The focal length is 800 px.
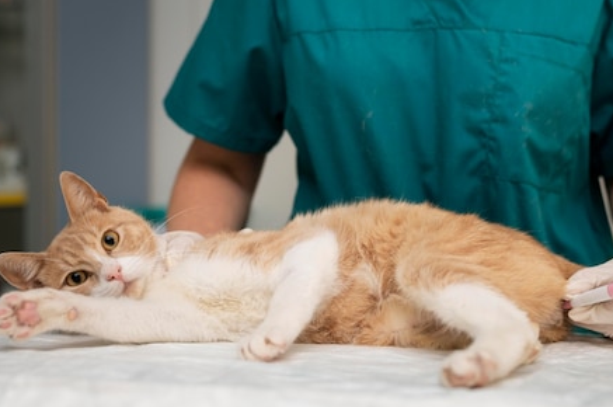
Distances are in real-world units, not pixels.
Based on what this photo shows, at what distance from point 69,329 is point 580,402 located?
547 mm

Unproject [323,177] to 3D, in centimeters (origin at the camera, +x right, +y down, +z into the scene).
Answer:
(3, -4, 133)

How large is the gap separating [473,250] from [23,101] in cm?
239

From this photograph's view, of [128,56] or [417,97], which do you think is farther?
[128,56]

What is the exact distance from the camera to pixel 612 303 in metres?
0.91

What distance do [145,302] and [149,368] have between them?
27 centimetres

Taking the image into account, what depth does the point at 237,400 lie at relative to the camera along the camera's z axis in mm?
624

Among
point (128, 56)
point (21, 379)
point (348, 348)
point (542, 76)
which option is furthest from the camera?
point (128, 56)

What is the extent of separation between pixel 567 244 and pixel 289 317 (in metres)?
0.61

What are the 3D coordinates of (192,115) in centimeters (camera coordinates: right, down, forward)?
(-20, -15, 140)

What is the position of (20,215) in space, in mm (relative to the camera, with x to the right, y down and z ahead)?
(-1020, 41, 2902)

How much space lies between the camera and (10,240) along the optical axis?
293cm

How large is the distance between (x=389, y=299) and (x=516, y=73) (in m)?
0.44

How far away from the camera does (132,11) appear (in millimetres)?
3005

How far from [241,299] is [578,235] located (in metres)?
0.60

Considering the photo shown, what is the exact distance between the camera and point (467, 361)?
67 cm

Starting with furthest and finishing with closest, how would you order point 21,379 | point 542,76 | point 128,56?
point 128,56 > point 542,76 > point 21,379

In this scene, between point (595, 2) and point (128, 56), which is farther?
point (128, 56)

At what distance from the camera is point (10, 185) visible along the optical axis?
2.97 m

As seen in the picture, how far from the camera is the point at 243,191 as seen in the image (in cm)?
146

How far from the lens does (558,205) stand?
1270mm

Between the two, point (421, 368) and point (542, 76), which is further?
point (542, 76)

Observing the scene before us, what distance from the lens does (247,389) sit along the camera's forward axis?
637 mm
